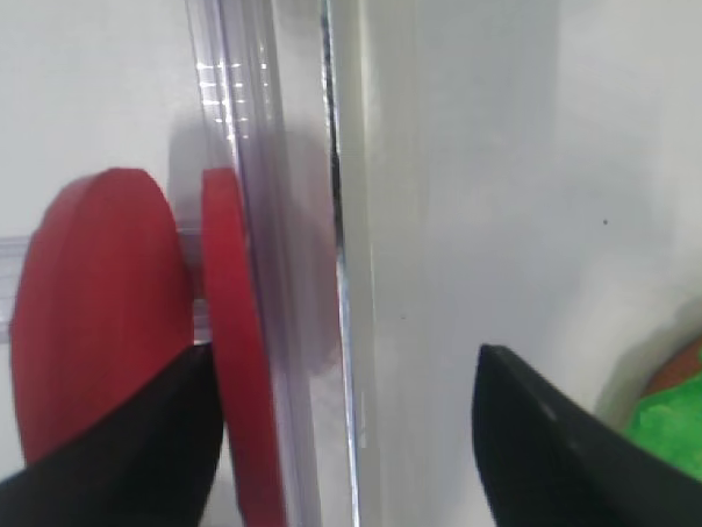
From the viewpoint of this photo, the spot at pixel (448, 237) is 6.9 inches away.
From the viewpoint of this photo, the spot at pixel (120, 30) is 5.8 inches away.
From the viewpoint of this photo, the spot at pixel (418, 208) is 6.7 inches away.
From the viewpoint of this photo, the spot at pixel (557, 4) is 5.9 inches away.
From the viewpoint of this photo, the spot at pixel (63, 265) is 3.9 inches away.
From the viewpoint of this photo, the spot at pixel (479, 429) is 4.6 inches away.
